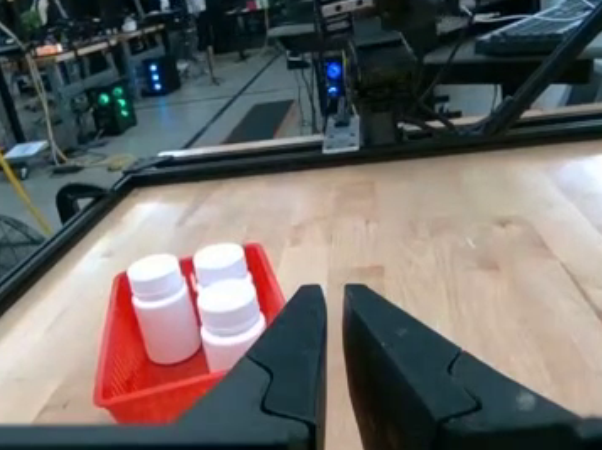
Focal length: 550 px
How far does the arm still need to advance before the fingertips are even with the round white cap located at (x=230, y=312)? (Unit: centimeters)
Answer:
Roughly 18.2 cm.
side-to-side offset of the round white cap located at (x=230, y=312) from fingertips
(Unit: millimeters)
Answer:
39 mm left.
